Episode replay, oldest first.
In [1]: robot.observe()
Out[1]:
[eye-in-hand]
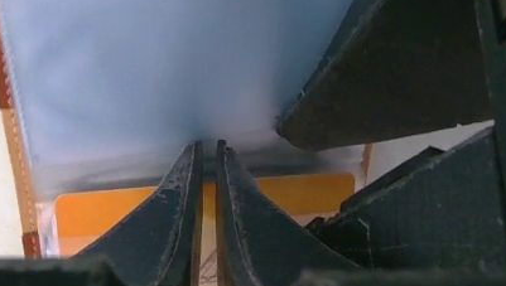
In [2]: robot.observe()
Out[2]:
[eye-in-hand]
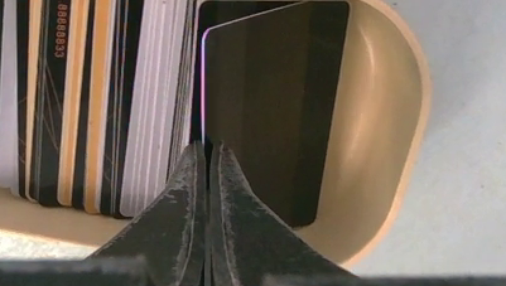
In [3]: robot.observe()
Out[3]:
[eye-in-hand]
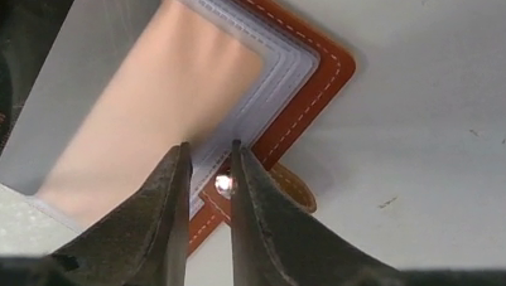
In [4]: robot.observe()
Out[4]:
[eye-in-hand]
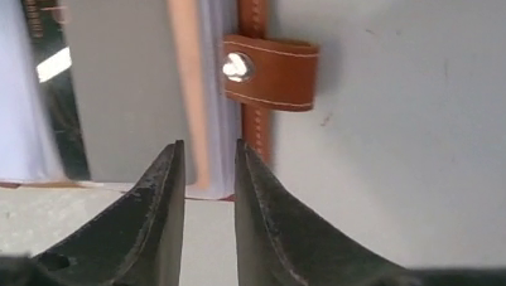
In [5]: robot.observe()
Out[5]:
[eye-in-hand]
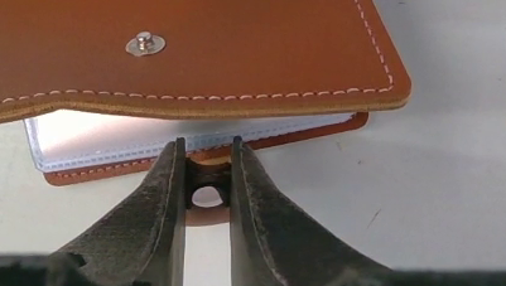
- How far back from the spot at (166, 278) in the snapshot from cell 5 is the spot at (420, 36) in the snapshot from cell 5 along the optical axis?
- 9.4 centimeters
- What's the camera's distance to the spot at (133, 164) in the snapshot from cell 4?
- 19.0 centimeters
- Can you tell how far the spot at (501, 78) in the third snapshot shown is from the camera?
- 14.2 centimeters
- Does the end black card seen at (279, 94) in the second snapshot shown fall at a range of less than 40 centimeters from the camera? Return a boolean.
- true
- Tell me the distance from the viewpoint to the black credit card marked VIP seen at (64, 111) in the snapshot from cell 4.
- 18.8 centimeters
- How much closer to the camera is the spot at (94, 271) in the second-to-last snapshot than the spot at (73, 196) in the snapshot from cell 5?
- 10.9 centimeters
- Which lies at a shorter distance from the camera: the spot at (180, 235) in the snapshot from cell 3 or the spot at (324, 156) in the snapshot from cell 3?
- the spot at (180, 235) in the snapshot from cell 3
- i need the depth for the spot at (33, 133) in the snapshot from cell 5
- 15.9 centimeters
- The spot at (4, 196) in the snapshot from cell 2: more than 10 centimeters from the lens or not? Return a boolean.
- true
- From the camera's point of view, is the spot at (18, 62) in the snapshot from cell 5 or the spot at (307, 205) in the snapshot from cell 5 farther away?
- the spot at (307, 205) in the snapshot from cell 5
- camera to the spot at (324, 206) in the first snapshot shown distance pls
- 15.8 centimeters
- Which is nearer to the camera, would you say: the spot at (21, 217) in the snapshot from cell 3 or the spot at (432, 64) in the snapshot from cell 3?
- the spot at (432, 64) in the snapshot from cell 3
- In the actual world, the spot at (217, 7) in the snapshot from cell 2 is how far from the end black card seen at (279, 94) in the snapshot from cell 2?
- 3.6 centimeters
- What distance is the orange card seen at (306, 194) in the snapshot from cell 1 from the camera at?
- 15.7 centimeters
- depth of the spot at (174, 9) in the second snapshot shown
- 16.5 centimeters
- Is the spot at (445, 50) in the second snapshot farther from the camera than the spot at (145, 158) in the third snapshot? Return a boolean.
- true
